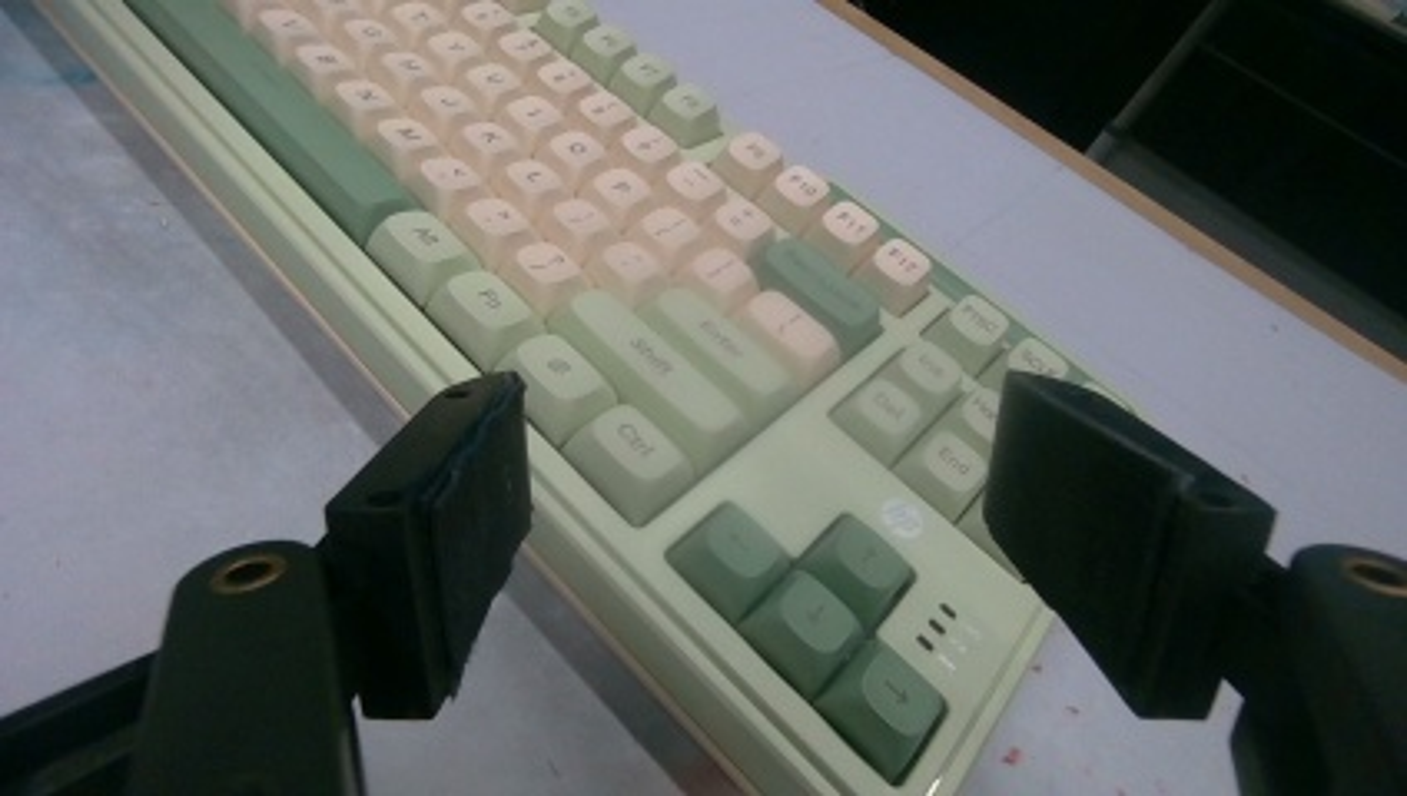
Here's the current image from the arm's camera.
> In the frame, is the Ctrl key at 622,452 to the right or to the left of the green spacebar at 296,127?
Right
> To place the green spacebar at 296,127 at the keyboard at 509,200, which direction across the image would it travel, left or right?
Right
> Which direction in the image, down or up, should the keyboard at 509,200 be moved toward the Ctrl key at 622,452?
Down
